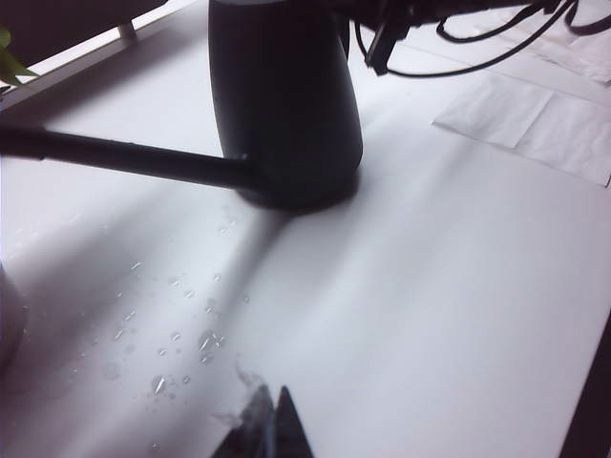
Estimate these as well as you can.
Counting only the direction the gripper points, the can at (281,104) is ahead of the jaw tips by 11.6 in.
